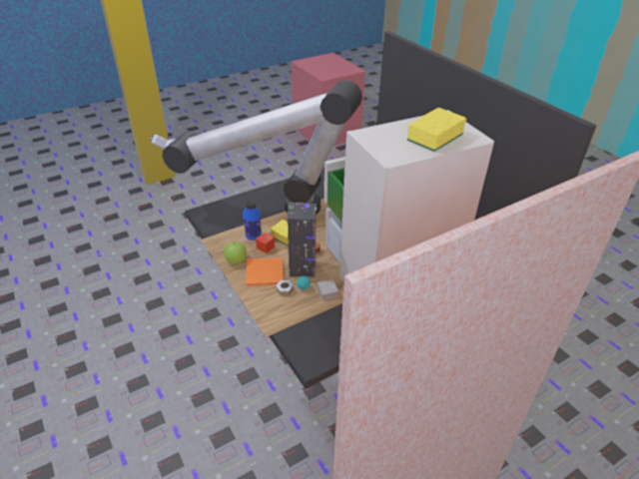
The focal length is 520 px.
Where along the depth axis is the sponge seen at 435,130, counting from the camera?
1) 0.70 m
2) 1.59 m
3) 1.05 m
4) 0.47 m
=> 3) 1.05 m
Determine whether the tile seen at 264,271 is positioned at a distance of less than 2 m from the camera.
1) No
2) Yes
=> 2) Yes
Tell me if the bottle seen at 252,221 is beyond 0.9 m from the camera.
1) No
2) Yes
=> 2) Yes
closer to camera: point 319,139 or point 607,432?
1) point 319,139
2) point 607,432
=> 1) point 319,139
